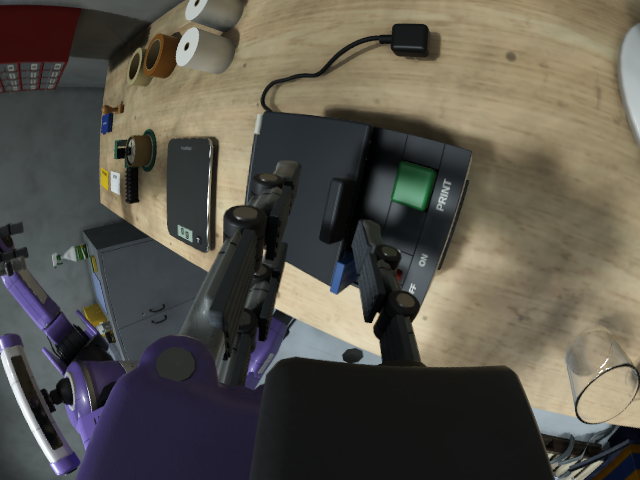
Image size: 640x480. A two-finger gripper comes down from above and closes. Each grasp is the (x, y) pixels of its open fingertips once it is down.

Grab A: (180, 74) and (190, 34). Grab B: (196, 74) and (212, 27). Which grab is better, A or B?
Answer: B

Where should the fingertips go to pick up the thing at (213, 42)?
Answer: [[192, 73], [210, 27]]

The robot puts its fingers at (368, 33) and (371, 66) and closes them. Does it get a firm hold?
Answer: Yes

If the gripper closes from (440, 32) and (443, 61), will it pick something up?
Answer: No

